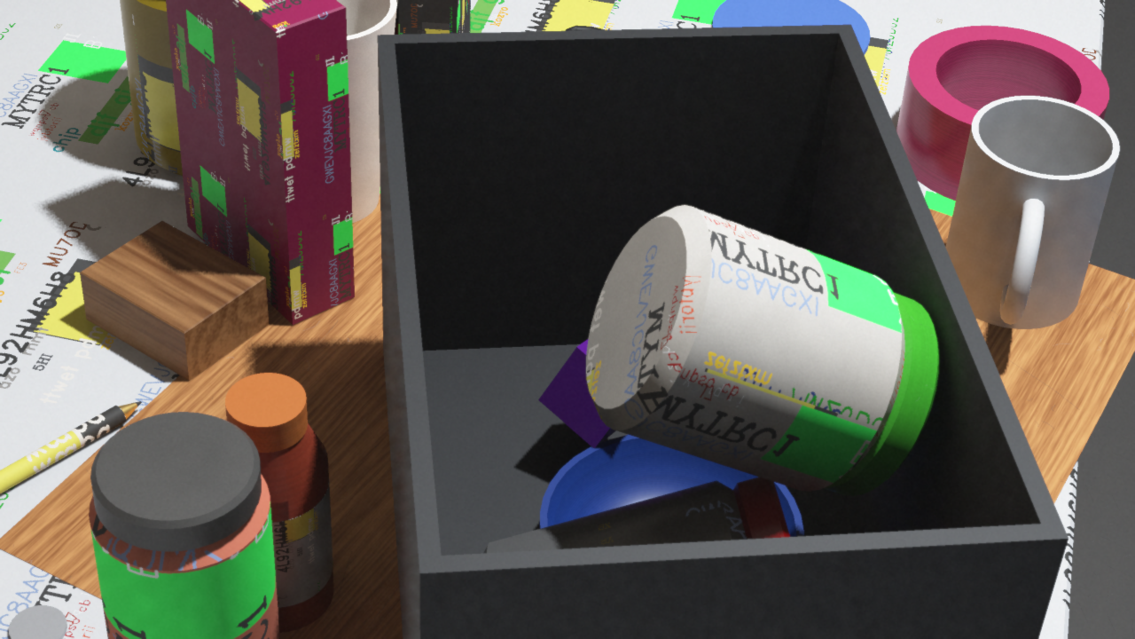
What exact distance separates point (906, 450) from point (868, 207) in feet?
0.450

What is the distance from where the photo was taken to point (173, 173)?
40.22 inches

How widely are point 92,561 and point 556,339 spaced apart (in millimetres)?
238

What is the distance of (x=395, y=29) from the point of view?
1087 millimetres

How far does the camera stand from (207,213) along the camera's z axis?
3.149 ft

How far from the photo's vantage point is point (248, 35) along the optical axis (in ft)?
2.790

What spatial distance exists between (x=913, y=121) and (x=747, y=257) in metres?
0.393

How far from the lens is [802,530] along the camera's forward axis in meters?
0.804

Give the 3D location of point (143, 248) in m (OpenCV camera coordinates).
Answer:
(-0.198, -0.033, 0.926)

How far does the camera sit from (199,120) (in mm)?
925

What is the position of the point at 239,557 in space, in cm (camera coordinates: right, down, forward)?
(-11.4, 8.3, 68.9)

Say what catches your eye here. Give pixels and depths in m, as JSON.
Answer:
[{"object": "jar", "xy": [183, 532], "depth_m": 0.670}]

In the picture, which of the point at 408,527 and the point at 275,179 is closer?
the point at 408,527

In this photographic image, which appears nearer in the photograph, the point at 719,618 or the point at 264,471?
the point at 719,618

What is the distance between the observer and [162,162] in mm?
1013

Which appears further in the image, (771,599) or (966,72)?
(966,72)

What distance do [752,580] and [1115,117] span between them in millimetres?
2112

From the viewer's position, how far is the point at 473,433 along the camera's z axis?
877mm
